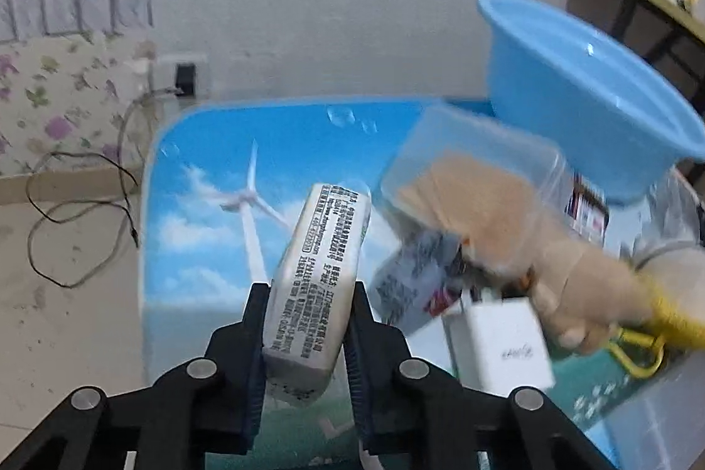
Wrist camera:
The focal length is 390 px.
Q1. Splitting the picture with one vertical line so the white printed packet at pixel x=316, y=278 and the white charger land on different sides, which side gets the white charger: right or left?
A1. right

Q2. If someone named the wrong side of the white printed packet at pixel x=316, y=278 for the plush toy from the camera's view, which side would a correction say: left or right?
A2. right

Q3. If a reach ended at the plush toy instead of the white charger, which way must the arm go to fix it, left or right?
A3. left

